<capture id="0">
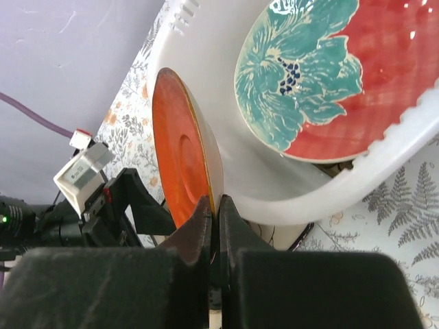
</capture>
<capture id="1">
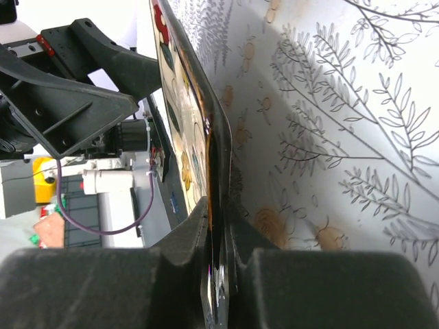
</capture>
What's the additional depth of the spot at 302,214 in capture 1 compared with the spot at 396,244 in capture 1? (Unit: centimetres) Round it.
My estimate is 5 centimetres.
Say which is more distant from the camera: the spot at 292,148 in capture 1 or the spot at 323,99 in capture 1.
The more distant is the spot at 292,148 in capture 1.
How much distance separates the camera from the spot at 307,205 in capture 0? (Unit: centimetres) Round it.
Its depth is about 17 centimetres.
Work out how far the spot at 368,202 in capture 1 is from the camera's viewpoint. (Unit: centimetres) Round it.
11 centimetres.
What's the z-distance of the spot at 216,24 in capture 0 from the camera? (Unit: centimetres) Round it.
The depth is 33 centimetres.
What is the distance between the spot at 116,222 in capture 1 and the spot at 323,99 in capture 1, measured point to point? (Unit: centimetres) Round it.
I get 260 centimetres.
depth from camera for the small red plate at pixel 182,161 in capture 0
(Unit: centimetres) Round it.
About 18 centimetres from the camera.
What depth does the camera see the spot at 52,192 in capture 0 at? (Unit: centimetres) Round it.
Estimated at 78 centimetres.
